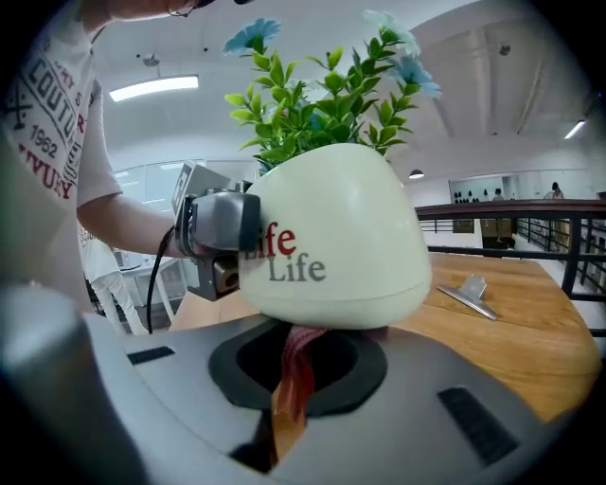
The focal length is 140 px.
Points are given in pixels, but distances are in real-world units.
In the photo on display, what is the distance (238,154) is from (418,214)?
280.7cm

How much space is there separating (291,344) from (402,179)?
6489 millimetres

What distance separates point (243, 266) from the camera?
3.30 inches

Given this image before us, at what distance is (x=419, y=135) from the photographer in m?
3.175

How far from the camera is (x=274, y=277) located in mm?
68

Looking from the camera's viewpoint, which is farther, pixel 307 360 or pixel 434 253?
pixel 434 253

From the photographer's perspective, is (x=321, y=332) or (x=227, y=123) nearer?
(x=321, y=332)

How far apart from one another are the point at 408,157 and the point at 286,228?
6310 mm

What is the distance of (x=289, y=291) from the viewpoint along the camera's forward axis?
0.207 ft

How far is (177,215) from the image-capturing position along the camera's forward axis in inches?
4.56

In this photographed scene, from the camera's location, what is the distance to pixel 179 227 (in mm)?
118

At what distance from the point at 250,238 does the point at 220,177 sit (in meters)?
0.123

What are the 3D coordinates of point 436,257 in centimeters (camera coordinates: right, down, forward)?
(57.9, 8.1, 50.3)

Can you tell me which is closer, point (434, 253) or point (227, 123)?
point (434, 253)

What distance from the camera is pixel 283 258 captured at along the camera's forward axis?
6.4cm

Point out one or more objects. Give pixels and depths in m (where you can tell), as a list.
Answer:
- red-orange cloth (289, 380)
- pot (331, 247): 0.056 m

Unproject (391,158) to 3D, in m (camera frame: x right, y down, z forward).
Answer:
(3.279, -3.045, 4.562)

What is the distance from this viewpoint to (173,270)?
5.997ft
